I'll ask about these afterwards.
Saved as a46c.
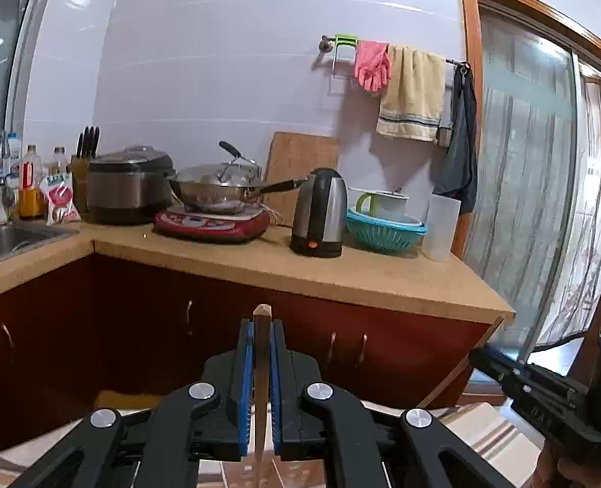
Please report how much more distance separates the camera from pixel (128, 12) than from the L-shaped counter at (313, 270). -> The extra depth of pixel (128, 12) over the L-shaped counter at (313, 270) is 35.5 cm.
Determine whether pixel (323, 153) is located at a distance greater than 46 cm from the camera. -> Yes
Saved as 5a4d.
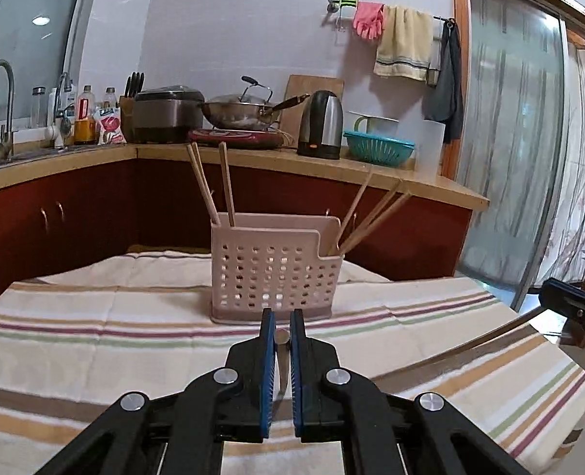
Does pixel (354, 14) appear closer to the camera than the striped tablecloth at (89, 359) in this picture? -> No
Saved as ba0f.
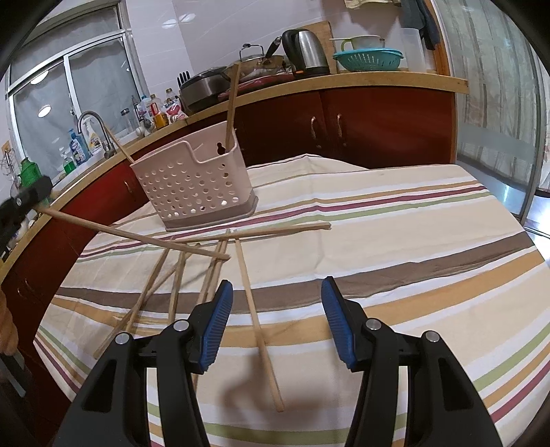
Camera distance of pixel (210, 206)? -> The camera is separated from pixel (210, 206) by 31.9 cm.
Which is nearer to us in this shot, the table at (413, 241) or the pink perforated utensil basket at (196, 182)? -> Between the table at (413, 241) and the pink perforated utensil basket at (196, 182), the lens is nearest to the table.
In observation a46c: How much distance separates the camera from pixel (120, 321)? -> The distance between the lens and pixel (120, 321) is 79.8 cm.
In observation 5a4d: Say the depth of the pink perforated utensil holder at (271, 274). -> The estimated depth of the pink perforated utensil holder at (271, 274) from the camera is 38.9 cm.
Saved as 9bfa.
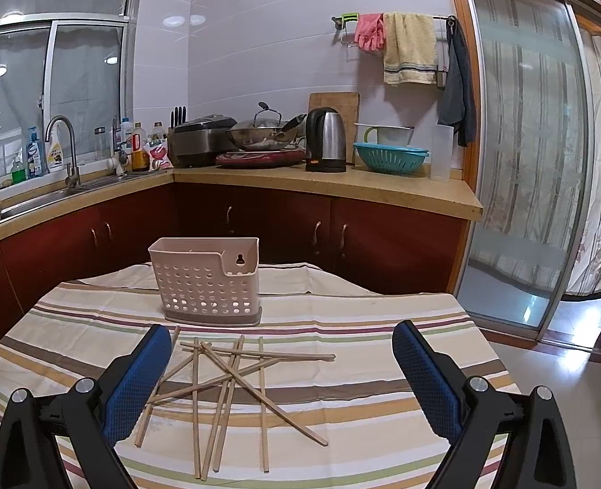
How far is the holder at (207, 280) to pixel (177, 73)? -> The holder at (207, 280) and pixel (177, 73) are 175.0 cm apart.
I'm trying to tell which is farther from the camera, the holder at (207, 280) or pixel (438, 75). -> Comparing the holder at (207, 280) with pixel (438, 75), the object at greater depth is pixel (438, 75).
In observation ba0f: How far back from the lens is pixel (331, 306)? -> The camera sees pixel (331, 306) at a depth of 10.0 cm.
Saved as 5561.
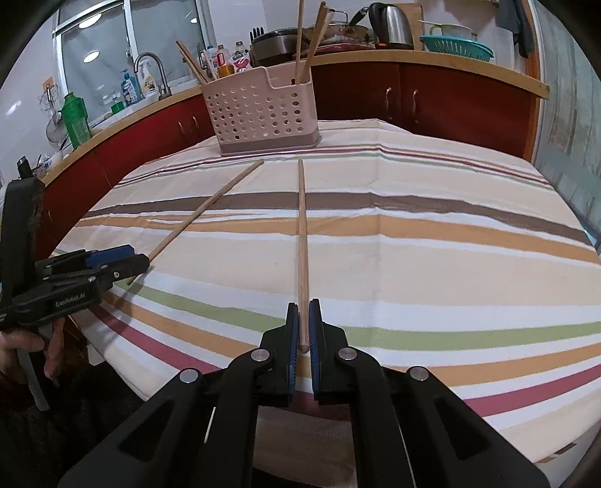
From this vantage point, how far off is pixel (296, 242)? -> The camera is separated from pixel (296, 242) by 18.2 cm.
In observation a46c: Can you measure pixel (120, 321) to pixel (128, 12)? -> distance from pixel (120, 321) to pixel (128, 12) is roughly 148.1 cm
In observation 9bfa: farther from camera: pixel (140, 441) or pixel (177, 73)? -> Of pixel (140, 441) and pixel (177, 73), the more remote from the camera is pixel (177, 73).
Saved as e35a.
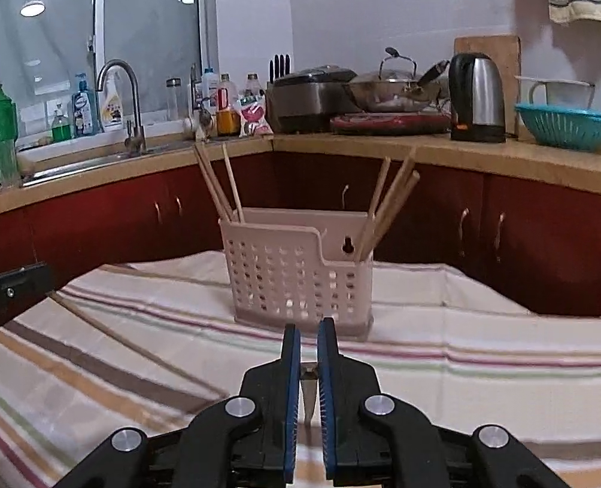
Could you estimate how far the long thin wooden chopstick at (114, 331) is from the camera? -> The image puts the long thin wooden chopstick at (114, 331) at a depth of 47.8 cm.
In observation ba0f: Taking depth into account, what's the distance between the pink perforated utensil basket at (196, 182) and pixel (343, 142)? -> The segment joining the pink perforated utensil basket at (196, 182) and pixel (343, 142) has a length of 46.1 cm.
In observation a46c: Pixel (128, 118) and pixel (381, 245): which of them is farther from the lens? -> Comparing how far pixel (128, 118) and pixel (381, 245) are from the camera, the farther is pixel (128, 118).
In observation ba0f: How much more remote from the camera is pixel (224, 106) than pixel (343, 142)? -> Relative to the camera, pixel (224, 106) is deeper than pixel (343, 142) by 14.2 cm.
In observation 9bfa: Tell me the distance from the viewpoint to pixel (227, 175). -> Looking through the camera, pixel (227, 175) is about 91.6 cm away.
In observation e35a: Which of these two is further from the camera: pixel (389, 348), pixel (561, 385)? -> Comparing pixel (561, 385) and pixel (389, 348), the more distant object is pixel (389, 348).
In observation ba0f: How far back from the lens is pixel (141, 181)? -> The camera sees pixel (141, 181) at a depth of 29.8 cm.
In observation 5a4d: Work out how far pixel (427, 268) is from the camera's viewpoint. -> The z-distance from the camera to pixel (427, 268) is 80.8 cm.
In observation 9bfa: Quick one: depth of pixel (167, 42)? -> Pixel (167, 42) has a depth from the camera of 130.0 cm.
